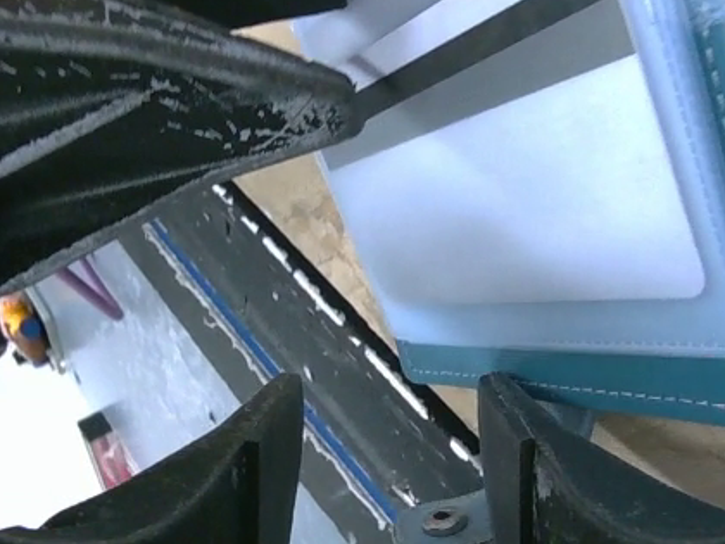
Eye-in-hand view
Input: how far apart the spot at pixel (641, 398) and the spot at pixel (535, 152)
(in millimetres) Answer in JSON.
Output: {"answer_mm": 46}
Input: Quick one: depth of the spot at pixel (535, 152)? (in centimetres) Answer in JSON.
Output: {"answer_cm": 11}
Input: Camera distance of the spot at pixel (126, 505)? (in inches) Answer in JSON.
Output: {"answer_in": 3}
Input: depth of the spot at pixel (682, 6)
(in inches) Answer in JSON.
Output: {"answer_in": 3}
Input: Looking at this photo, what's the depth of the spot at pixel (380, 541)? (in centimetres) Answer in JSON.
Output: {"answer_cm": 24}
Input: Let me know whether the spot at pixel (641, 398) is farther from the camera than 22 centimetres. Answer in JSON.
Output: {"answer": false}
